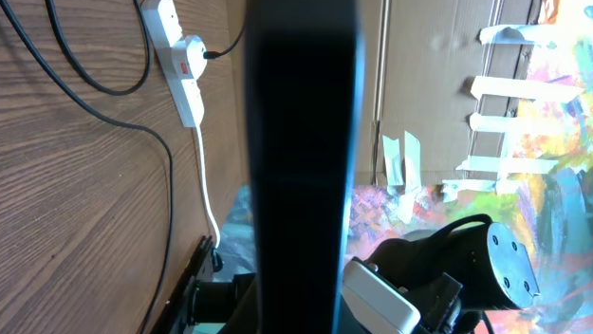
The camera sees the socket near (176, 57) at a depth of 43.5 cm.
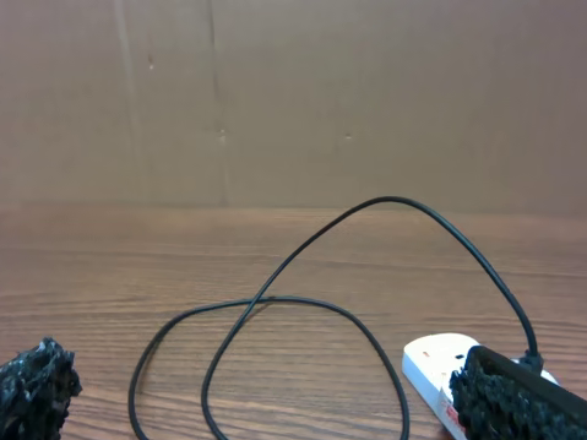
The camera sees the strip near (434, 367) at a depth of 30.3 cm.
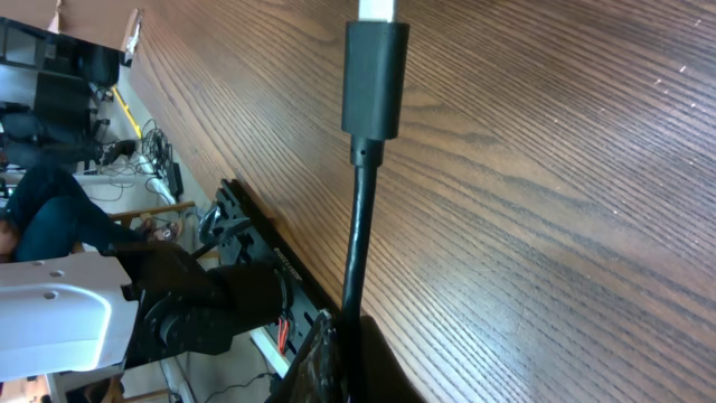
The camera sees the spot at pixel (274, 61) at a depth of 39.8 cm.
